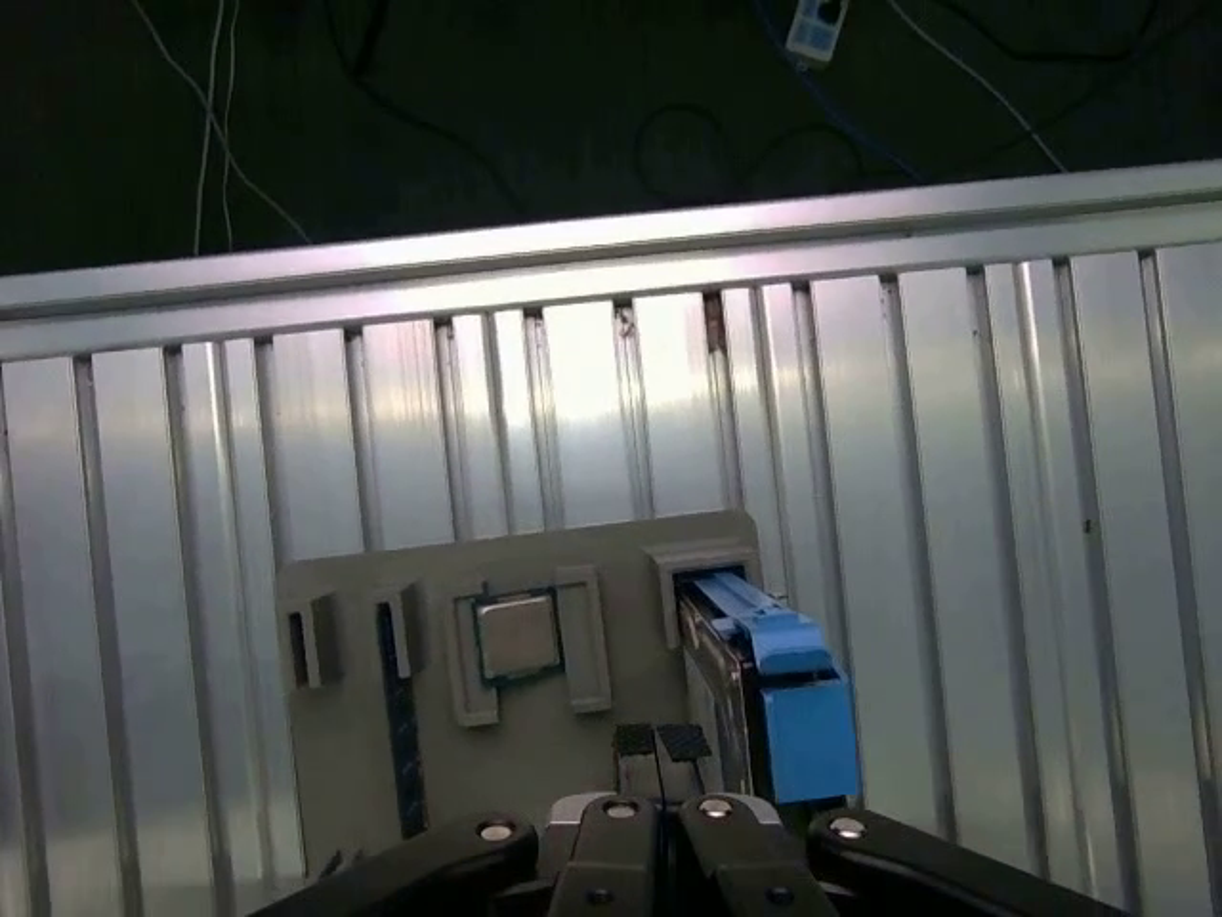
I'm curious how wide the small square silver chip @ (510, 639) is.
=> 3.1 centimeters.
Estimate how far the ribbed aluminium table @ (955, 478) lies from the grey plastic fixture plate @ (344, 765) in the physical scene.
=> 29.5 centimeters.
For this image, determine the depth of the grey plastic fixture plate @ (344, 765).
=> 32.2 centimeters.
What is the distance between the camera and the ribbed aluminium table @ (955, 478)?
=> 33.9 centimeters.
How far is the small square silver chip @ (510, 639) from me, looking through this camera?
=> 31.4 centimeters.
